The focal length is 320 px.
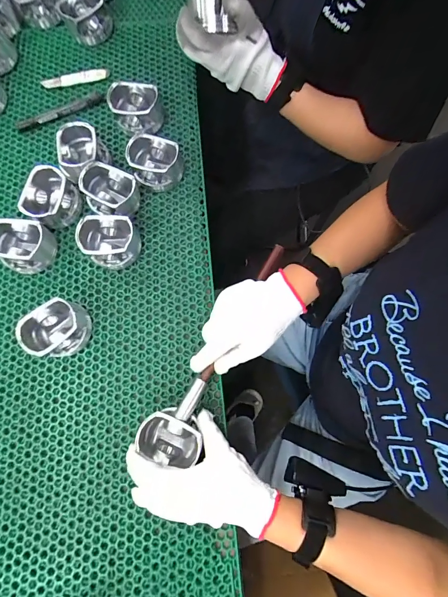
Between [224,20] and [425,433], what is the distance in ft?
1.689

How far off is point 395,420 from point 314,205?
550mm

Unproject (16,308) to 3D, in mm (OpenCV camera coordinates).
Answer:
(-295, 14, 460)

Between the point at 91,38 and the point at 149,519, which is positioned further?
the point at 91,38

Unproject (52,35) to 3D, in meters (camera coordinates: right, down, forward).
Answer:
(-0.299, -0.459, 0.565)

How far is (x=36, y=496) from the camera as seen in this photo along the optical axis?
1.330ft

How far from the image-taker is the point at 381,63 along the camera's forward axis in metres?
0.467

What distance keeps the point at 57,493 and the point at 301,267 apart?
16.35 inches

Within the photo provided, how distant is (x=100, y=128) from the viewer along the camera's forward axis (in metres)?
0.527

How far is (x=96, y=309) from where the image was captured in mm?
459

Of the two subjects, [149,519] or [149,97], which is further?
[149,97]

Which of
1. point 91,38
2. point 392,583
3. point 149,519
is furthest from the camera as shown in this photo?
point 91,38

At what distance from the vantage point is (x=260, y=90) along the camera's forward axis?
1.598ft

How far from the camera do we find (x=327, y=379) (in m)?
0.474

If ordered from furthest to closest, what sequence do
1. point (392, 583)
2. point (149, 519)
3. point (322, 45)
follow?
point (322, 45)
point (149, 519)
point (392, 583)

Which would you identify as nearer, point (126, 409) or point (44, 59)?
point (126, 409)

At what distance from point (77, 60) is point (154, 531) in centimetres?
72.4

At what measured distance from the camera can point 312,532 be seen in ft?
1.128

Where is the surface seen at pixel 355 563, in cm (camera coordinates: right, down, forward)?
(13.4, 27.0, 33.0)

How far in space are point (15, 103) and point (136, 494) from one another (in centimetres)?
62.7

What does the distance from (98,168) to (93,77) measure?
0.664ft

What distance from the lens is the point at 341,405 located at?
1.541 feet

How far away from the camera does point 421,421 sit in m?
0.249
